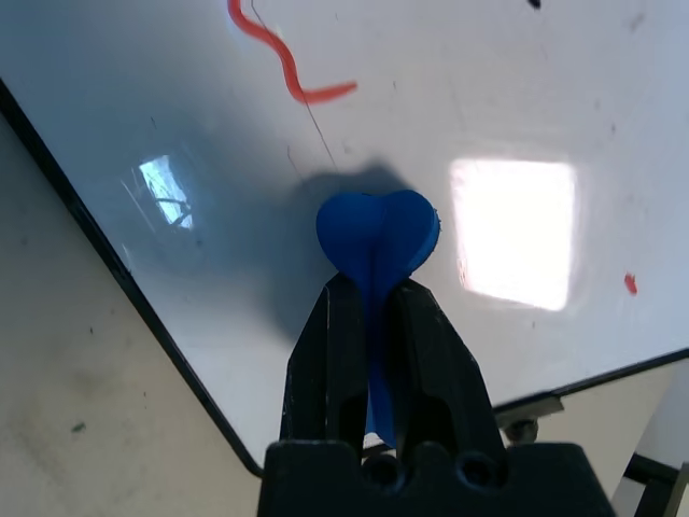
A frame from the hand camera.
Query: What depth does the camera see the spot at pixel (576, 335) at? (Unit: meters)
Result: 0.138 metres
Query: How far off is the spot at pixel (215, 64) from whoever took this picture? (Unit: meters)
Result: 0.100 metres
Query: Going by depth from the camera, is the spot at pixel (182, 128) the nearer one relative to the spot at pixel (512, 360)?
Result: yes
